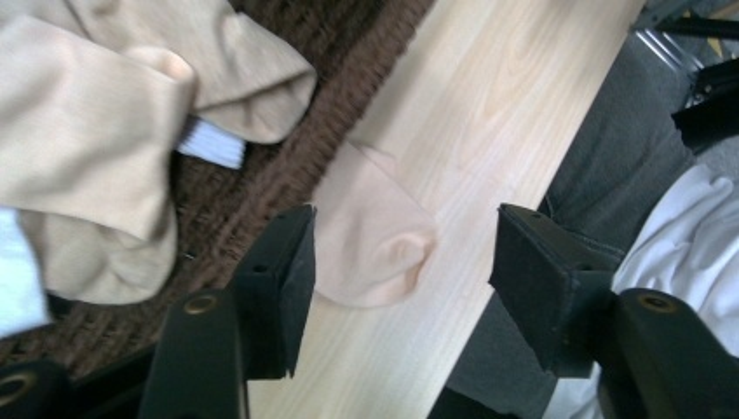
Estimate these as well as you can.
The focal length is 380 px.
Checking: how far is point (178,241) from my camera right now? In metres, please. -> 0.200 metres.
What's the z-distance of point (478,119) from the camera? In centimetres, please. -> 26.2 centimetres.
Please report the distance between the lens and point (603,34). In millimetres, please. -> 296 millimetres.
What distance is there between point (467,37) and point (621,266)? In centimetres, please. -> 26.7 centimetres.
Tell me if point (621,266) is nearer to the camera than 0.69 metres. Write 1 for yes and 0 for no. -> 1
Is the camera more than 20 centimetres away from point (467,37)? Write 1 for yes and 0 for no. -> 1
